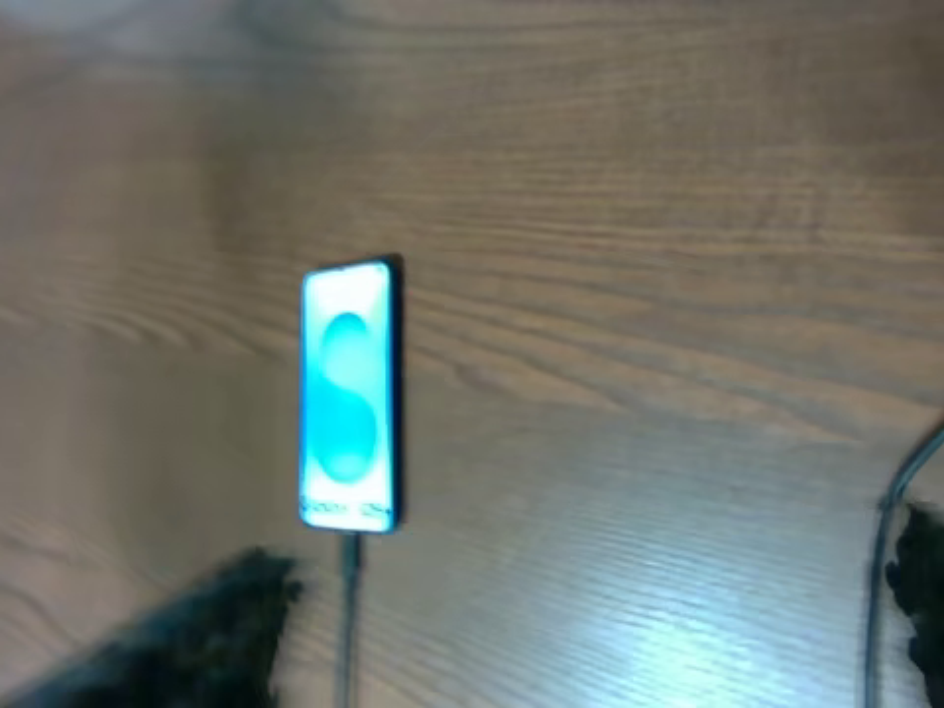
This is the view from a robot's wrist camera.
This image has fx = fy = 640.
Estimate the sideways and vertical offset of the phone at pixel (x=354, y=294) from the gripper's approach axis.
Shift 13cm to the left and 6cm down.

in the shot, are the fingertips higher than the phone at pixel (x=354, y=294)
No.

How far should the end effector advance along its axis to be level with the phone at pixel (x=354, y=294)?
29cm or so.

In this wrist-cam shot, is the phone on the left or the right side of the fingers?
Going by the photo, left.

